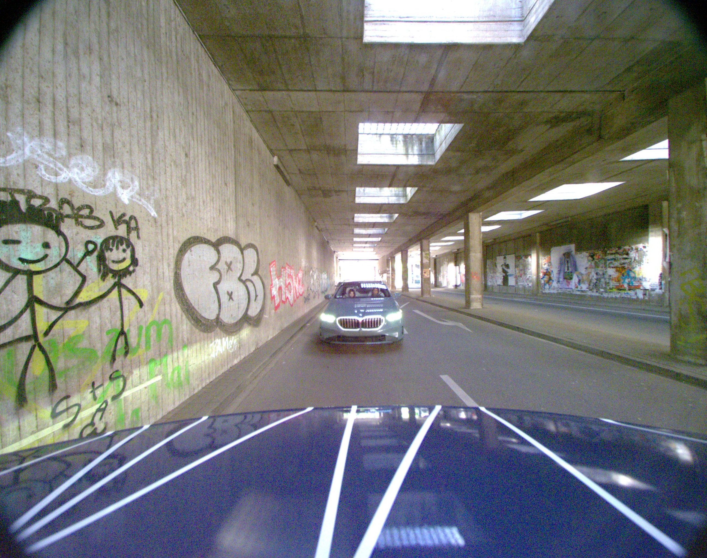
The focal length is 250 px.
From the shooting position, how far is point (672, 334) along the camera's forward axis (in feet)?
12.6

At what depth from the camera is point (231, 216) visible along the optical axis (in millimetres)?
4393

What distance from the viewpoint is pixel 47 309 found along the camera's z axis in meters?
1.73

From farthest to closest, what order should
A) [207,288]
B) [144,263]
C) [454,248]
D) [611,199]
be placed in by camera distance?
[454,248], [611,199], [207,288], [144,263]

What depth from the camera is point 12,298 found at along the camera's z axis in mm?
1557

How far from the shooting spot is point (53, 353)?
1.77 meters

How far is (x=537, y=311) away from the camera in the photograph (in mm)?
11188

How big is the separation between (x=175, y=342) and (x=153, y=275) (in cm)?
85

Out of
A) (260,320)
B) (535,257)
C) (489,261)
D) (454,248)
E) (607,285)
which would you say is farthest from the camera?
(454,248)

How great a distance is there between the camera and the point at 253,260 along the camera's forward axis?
17.6ft

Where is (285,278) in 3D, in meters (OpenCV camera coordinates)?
(-2.22, -0.11, 7.96)

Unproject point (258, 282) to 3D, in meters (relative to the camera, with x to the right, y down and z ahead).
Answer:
(-2.20, 0.03, 5.70)

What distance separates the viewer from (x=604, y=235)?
13141 millimetres

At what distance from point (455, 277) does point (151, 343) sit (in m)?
32.9

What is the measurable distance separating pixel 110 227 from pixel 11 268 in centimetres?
76

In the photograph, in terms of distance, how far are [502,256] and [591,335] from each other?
17.8m

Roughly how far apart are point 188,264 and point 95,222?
1.19m

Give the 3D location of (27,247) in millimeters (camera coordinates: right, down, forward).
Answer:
(-2137, -222, 1622)

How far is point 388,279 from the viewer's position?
35367 millimetres

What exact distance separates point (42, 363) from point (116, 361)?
568 mm

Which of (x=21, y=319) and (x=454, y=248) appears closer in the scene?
(x=21, y=319)

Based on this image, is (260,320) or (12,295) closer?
(12,295)

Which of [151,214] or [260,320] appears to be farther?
[260,320]
